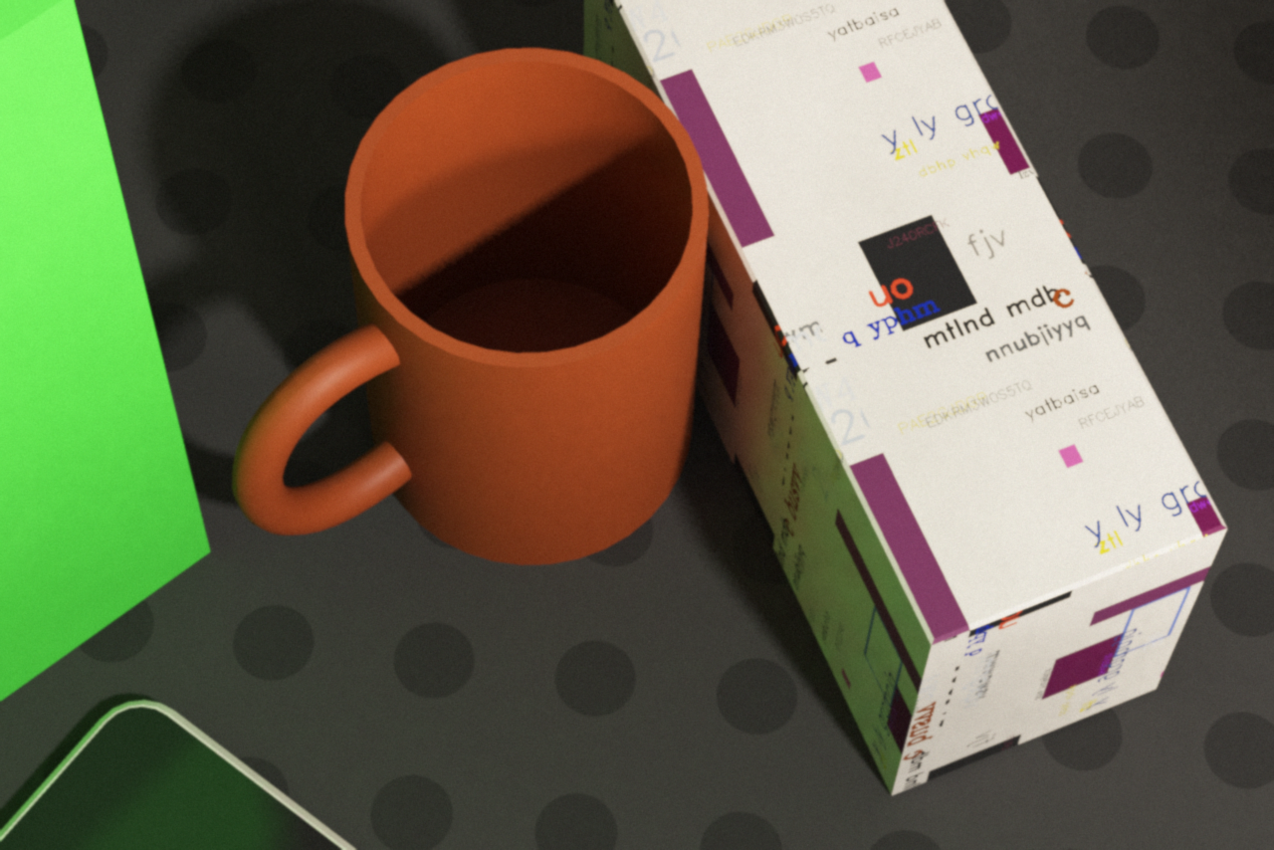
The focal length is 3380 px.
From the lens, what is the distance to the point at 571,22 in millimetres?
775

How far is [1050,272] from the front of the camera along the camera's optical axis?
0.652m

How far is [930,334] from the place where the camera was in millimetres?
646

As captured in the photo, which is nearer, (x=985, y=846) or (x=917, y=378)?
(x=917, y=378)

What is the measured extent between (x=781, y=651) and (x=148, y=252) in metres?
0.167

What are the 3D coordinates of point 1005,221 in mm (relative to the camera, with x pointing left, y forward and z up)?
(-72, 656, 39)

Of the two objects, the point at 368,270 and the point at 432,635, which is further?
the point at 432,635

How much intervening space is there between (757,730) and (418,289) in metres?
0.119

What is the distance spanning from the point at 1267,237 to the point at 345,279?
20.5cm

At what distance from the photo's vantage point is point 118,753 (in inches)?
27.16

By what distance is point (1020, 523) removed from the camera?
62.9cm

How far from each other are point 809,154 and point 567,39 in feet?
0.416

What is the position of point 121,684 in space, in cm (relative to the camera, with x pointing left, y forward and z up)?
(10.7, 70.5, -5.4)

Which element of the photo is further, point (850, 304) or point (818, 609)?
point (818, 609)

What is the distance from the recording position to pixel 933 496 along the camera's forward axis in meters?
0.631

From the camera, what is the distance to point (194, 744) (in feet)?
2.267

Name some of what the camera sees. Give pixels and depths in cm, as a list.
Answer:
- mug (515, 261): 73.4 cm

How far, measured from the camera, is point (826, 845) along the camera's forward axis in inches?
27.28
